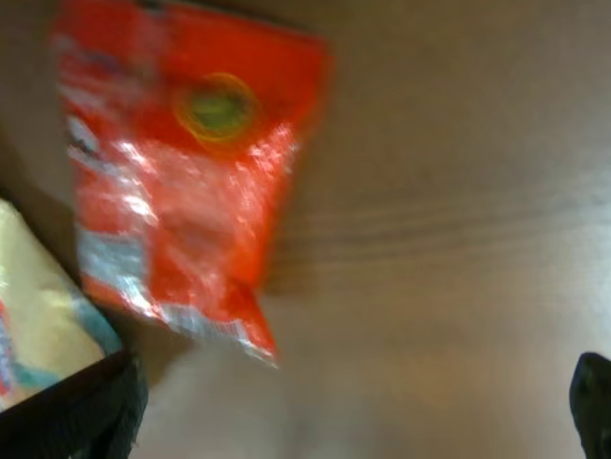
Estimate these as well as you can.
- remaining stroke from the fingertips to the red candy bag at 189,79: 10.0 cm
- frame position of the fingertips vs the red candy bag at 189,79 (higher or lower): Lower
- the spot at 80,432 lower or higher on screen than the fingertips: Lower
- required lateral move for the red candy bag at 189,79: Left
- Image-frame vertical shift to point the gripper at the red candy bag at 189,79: Up
